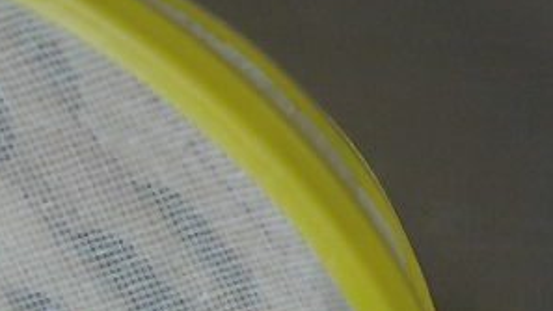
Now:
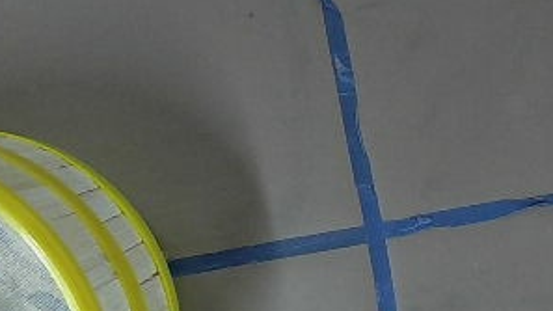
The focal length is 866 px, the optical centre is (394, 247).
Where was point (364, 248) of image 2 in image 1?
out of view
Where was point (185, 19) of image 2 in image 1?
out of view
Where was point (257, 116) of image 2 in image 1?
out of view
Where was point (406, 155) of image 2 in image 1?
out of view
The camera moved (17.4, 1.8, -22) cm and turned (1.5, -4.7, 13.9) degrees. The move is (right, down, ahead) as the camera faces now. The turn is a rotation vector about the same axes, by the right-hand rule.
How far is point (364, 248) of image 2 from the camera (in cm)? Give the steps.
Same point in image 1: out of view, so can't triangulate
Depth ~ 47.7 cm
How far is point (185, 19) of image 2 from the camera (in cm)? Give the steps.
Same point in image 1: out of view, so can't triangulate
Depth ~ 46.1 cm
